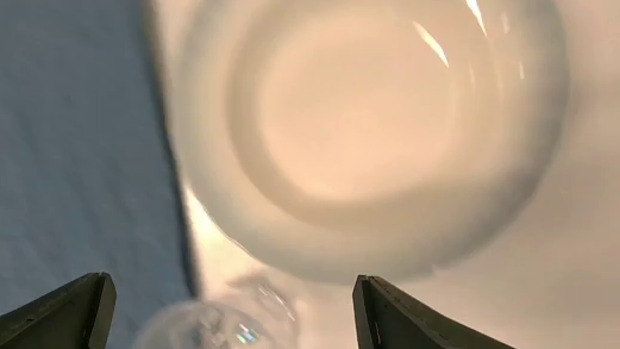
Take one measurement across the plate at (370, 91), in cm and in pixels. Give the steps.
Actual span: about 22.4 cm
Edge pixels: (173, 113), (564, 113)
Span in the image = 564 - 173 = 391 px
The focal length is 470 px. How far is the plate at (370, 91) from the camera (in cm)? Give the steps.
Depth = focal length * actual span / span in the image = 470 * 22.4 / 391 = 26.9 cm
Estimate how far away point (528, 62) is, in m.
0.26
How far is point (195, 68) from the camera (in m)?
0.27
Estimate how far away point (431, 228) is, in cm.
26.1
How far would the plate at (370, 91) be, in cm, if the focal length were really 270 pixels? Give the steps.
Depth = focal length * actual span / span in the image = 270 * 22.4 / 391 = 15.5 cm
